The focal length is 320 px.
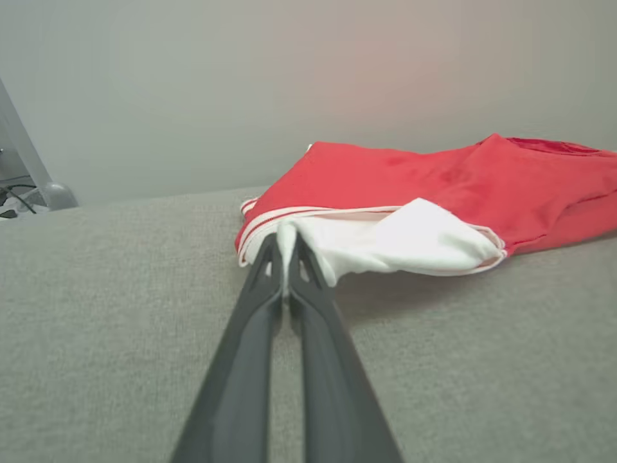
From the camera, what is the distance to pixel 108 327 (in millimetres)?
157

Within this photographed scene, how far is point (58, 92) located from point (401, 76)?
44.7 cm

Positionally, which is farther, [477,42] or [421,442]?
[477,42]

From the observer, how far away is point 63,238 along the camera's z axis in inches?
8.25

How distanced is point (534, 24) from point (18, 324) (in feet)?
2.023

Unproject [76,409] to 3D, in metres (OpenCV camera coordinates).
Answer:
(-0.102, 0.079, 0.127)

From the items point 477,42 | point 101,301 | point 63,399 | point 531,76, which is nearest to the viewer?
point 63,399

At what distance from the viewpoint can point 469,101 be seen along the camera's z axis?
0.477m

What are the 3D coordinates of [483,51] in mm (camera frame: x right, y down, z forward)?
(233, -240, 429)

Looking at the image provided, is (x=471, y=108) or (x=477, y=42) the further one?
(x=471, y=108)

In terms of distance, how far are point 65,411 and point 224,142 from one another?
380 millimetres

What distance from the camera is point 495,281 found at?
0.202 metres

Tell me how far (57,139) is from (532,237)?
0.537 metres

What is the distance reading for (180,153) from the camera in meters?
0.439

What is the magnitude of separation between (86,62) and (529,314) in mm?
483

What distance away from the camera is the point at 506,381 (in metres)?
0.156

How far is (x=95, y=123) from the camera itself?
38.4cm

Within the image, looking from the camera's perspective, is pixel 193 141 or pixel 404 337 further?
pixel 193 141

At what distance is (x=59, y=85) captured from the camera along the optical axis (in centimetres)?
34.4

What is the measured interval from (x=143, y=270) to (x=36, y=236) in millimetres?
105

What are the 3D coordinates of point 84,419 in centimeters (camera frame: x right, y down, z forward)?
(-9.7, 8.2, 12.5)

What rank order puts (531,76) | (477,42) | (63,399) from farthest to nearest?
(531,76), (477,42), (63,399)

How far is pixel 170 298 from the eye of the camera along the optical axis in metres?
0.174
